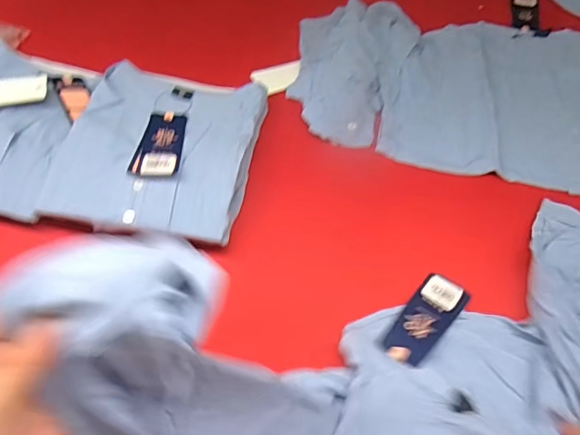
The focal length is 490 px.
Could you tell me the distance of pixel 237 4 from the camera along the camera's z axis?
1197 mm

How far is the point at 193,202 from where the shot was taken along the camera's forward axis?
1.715ft

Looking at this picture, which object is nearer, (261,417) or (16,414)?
(16,414)

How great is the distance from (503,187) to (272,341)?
0.342 metres

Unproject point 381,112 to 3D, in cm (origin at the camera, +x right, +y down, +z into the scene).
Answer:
(12.6, -14.5, 66.7)

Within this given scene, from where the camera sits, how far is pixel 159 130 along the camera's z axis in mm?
587

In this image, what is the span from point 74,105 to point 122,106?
2.60 inches

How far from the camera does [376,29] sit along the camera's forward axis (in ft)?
2.437

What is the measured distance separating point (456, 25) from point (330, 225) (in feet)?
1.516

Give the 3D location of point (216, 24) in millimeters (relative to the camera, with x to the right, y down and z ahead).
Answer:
(-177, -466, 1170)

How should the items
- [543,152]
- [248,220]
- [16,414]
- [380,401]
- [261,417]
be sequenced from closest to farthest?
[16,414] → [261,417] → [380,401] → [248,220] → [543,152]

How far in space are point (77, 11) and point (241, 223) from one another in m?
0.739

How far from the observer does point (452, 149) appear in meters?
0.636

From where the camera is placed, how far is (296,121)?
2.144 ft

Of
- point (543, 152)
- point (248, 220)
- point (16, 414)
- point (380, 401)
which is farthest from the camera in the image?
point (543, 152)

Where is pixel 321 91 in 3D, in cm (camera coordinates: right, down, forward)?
(4.3, -17.2, 65.8)

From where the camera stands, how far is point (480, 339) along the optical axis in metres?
0.473

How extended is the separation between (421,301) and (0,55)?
2.106ft

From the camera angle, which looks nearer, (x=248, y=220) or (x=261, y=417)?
(x=261, y=417)

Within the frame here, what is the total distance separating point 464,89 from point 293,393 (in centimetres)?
52.7

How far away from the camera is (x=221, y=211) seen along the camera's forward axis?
522mm

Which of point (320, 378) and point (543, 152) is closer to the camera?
point (320, 378)

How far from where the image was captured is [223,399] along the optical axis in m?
0.342
